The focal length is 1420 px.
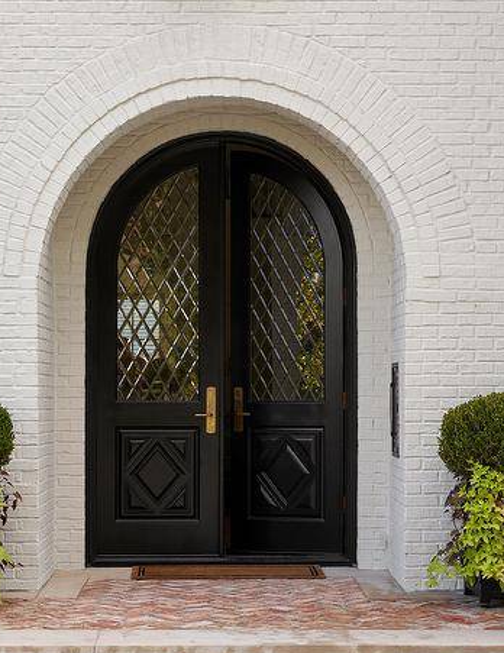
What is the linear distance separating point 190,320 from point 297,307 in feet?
2.38

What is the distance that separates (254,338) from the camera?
951 centimetres

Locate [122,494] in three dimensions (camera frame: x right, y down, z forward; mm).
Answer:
(-851, 1100, 9389)

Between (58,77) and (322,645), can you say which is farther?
(58,77)

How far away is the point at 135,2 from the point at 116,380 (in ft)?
8.18

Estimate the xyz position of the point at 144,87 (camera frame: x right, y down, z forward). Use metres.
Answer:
(-0.64, -1.41, 8.37)

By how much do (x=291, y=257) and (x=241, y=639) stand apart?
3177 mm

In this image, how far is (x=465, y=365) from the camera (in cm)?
840

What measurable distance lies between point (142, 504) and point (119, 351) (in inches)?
40.0

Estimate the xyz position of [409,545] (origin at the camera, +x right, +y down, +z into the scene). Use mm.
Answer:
(918, 1277, 8418)

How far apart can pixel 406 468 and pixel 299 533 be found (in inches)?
53.4

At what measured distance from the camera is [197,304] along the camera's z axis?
9.37 meters

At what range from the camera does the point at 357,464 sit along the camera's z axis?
9.30 metres

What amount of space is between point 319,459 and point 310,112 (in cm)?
240

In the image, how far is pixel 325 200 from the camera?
942cm

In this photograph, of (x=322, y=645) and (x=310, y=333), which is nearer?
(x=322, y=645)

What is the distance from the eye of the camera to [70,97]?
8.36 metres

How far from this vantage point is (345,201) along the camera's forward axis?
9295mm

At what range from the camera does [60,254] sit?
9.20 meters

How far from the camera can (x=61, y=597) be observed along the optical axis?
8226 mm
